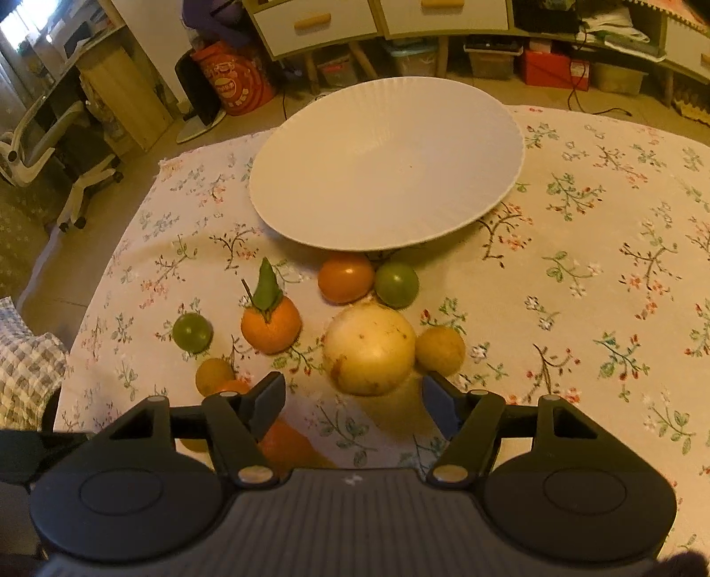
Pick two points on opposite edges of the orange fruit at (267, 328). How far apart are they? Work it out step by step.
Physical size ≈ 3.8 cm
Endpoints: (244, 336), (300, 318)
Size in pixels = √((300 - 244)² + (336 - 318)²) = 59 px
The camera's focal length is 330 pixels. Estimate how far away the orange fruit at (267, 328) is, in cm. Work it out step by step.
Depth = focal length × physical size / size in pixels = 330 × 3.8 / 59 = 21.3 cm
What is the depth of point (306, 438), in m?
0.165
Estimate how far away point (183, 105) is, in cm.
135.1
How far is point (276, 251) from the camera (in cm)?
24.7
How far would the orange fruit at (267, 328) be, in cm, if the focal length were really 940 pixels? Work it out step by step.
Depth = focal length × physical size / size in pixels = 940 × 3.8 / 59 = 60.5 cm
